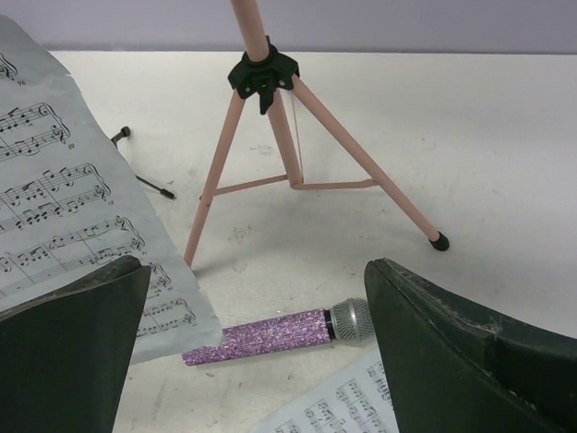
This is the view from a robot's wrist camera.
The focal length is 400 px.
### As seen from the wrist camera, should the page at (13, 204) be pushed left or right so that it lines up with the gripper?
Right.

### For a robot that picked up the pink music stand at (263, 73), which way would it carry it to reach the page at (13, 204), left or right in the frame?
Left.

### To be placed on the page at (13, 204), does the pink music stand at (263, 73) have to go down or up in the frame?
Down.

### For the page at (13, 204) to reach the pink music stand at (263, 73), which depth direction relative to the camera is needed: farther or closer?
Farther.

